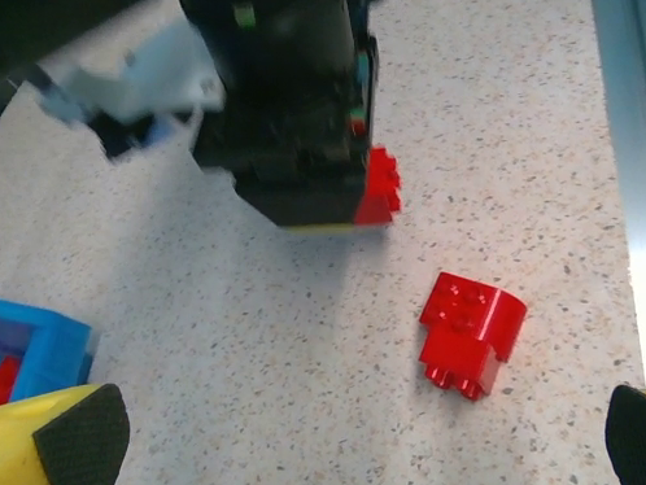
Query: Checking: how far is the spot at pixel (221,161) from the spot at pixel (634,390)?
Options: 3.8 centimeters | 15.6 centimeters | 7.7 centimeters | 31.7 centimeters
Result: 15.6 centimeters
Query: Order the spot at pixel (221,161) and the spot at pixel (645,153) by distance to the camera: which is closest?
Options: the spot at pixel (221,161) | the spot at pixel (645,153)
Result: the spot at pixel (221,161)
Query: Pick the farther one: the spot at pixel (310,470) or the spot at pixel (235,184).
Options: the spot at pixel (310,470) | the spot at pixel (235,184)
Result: the spot at pixel (310,470)
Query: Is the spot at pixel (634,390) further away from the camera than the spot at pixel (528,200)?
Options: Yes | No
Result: No
